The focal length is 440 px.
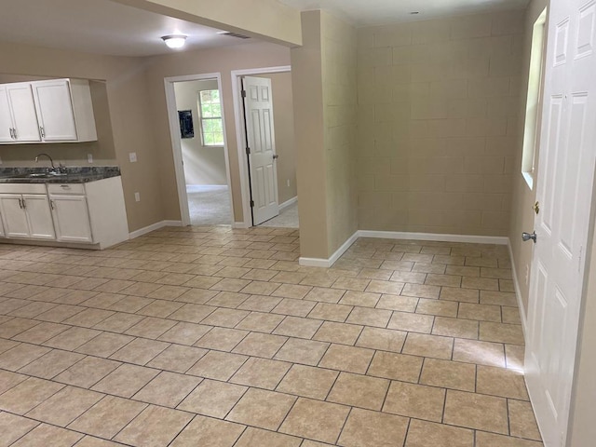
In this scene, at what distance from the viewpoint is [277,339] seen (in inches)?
122

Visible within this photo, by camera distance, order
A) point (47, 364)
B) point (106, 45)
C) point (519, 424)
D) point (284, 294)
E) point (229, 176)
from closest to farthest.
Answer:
point (519, 424), point (47, 364), point (284, 294), point (106, 45), point (229, 176)

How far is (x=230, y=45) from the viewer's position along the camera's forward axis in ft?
18.1

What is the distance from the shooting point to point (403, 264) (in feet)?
14.6

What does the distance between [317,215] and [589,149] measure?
3.06 meters

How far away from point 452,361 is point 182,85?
8.60m

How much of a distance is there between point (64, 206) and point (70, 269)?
38.6 inches

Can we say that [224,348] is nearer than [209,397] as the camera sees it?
No

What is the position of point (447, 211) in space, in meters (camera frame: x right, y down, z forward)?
(1.72, -0.13, 5.08)

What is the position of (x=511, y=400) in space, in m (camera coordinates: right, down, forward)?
(1.13, 0.93, 2.32)

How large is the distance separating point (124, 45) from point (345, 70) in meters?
2.50

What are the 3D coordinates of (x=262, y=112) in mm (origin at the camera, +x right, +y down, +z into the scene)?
(-516, -1603, 6352)

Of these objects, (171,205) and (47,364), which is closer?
(47,364)

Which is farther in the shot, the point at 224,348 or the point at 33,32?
the point at 33,32

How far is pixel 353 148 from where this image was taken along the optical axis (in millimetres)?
5145

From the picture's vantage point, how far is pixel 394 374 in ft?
8.57

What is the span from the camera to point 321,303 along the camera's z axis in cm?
364

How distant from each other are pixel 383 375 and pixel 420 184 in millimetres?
2991

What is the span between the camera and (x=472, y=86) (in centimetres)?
466

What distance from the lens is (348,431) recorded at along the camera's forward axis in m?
2.17

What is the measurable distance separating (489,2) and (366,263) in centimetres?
268

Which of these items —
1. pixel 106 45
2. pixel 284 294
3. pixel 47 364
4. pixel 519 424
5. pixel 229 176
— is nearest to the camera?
pixel 519 424

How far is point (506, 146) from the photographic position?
466cm
